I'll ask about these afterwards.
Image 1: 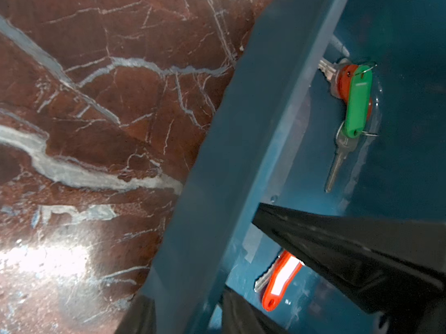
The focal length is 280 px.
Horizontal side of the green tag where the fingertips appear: left
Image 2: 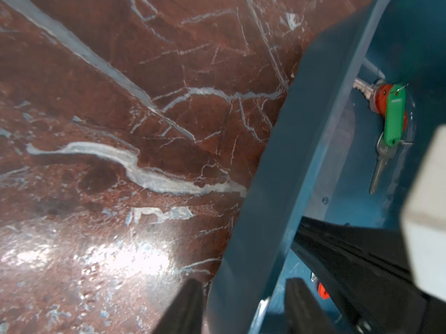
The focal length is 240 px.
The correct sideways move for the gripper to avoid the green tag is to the left.
